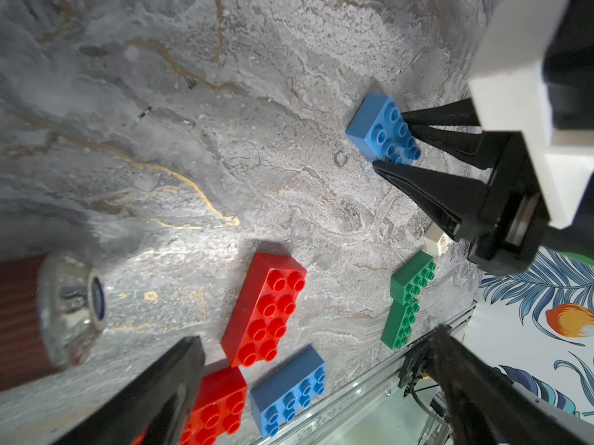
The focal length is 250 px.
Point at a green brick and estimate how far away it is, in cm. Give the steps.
Position in the image: (412, 277)
Edges: (395, 300), (429, 255)
Size in the image = sqrt((429 - 395)^2 + (300 - 255)^2) = 56 px
Actual size: about 6.9 cm
Distance from the camera = focal length * actual size / size in the image = 250 * 6.9 / 56 = 30.8 cm
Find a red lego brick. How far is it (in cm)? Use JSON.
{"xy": [274, 283], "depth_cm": 14.4}
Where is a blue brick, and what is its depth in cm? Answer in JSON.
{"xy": [284, 394], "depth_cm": 20.2}
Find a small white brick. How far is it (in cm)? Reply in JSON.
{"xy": [437, 241], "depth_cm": 30.3}
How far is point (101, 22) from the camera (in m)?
0.085
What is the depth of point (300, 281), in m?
0.161
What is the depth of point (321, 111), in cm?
15.4
